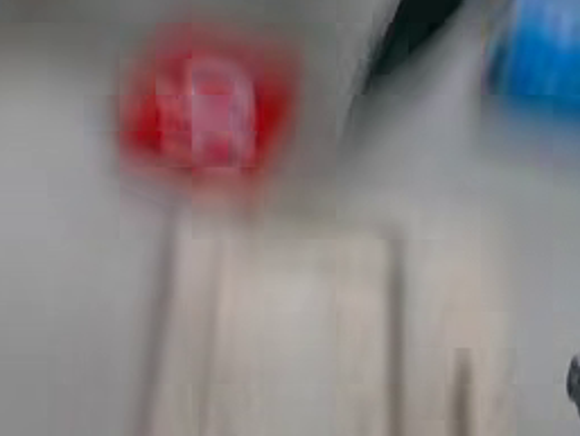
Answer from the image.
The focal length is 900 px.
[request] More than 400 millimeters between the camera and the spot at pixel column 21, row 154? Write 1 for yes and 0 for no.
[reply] 0
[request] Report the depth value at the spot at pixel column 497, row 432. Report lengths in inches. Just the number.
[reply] 6
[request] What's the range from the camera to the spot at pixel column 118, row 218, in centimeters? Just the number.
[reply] 16
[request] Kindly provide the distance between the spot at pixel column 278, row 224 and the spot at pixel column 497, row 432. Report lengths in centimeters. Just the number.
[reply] 5
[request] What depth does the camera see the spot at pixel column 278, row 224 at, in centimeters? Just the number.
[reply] 16
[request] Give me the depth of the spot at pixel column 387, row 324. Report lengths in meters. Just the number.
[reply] 0.16
